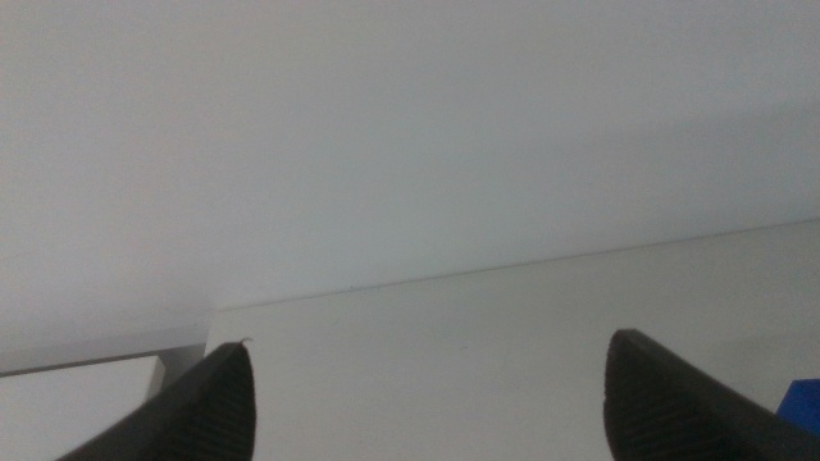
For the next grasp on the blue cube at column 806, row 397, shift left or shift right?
right
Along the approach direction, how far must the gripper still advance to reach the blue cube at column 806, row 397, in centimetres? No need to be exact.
22 centimeters
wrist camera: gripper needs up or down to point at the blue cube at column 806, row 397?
down
